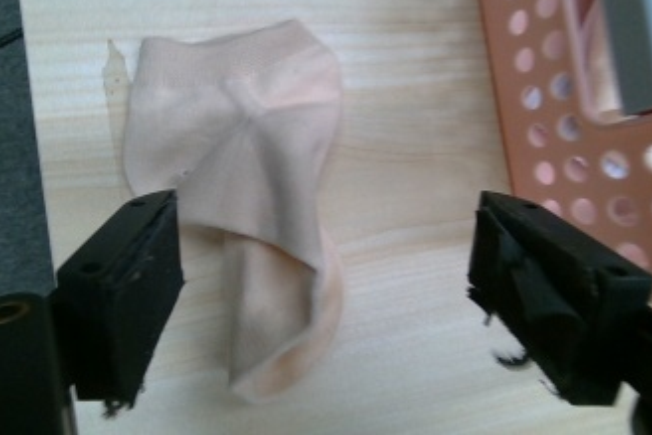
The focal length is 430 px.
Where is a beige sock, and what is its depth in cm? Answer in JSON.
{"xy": [233, 116], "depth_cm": 17.1}
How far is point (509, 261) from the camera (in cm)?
8.5
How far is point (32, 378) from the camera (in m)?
0.053
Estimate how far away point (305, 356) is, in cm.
17.1
